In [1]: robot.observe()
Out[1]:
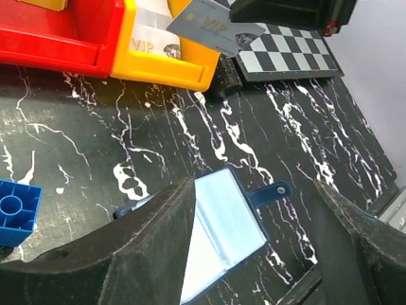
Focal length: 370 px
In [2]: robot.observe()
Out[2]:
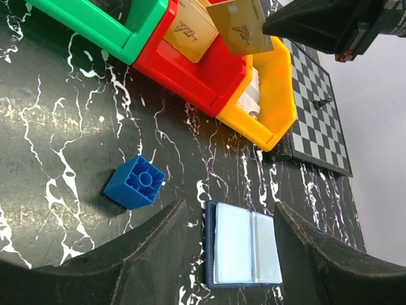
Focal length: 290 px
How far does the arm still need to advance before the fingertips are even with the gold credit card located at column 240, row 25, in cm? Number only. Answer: 24.1
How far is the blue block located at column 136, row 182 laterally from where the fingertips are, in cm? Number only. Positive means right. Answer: -8.2
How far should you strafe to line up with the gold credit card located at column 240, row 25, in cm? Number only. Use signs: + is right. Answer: 0.9
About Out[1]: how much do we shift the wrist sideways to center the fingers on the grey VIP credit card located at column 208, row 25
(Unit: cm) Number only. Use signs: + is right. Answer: -4.4
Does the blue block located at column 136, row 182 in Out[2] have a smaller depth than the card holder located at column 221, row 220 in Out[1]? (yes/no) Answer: yes
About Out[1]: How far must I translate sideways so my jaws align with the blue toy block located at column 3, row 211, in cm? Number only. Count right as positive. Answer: -16.3
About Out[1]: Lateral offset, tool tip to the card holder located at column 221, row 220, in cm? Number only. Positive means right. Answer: -3.5
